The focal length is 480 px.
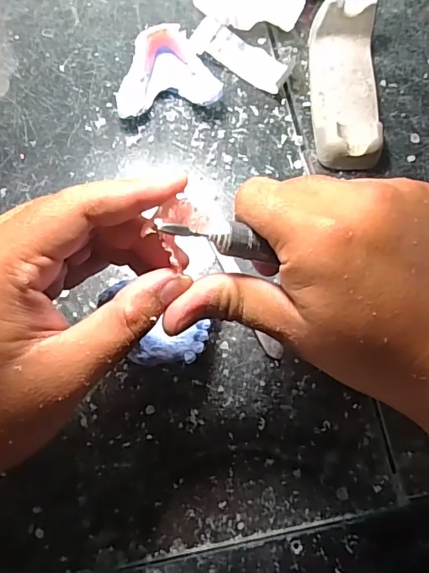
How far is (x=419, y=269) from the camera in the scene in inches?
8.03

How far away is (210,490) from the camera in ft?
0.949

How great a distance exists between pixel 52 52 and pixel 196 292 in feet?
0.863

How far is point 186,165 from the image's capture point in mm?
347

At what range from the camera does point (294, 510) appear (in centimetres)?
28.9

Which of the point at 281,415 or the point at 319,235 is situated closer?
the point at 319,235

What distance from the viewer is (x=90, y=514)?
0.282 metres

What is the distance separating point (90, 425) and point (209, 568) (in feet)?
0.345

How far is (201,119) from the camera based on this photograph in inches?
14.06

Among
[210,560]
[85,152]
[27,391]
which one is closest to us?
[27,391]

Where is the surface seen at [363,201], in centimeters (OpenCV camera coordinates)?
(6.2, -3.6, 20.3)

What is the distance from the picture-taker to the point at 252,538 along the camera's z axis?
28.5 centimetres

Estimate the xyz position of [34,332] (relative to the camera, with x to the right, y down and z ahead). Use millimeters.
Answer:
(-73, 18, 196)

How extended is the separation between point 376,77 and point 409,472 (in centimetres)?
28.2

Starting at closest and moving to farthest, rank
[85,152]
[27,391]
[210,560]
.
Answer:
[27,391] → [210,560] → [85,152]

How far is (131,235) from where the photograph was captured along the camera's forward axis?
22.5 centimetres

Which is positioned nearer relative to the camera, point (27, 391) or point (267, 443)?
point (27, 391)

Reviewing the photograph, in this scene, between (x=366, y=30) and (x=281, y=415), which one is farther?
(x=366, y=30)

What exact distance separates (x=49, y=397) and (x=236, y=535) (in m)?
0.154

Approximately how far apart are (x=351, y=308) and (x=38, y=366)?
12.8cm

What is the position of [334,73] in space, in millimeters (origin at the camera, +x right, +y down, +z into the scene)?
(90, -161, 361)

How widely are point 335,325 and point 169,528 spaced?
16.4 centimetres

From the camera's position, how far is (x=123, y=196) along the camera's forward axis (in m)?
0.204
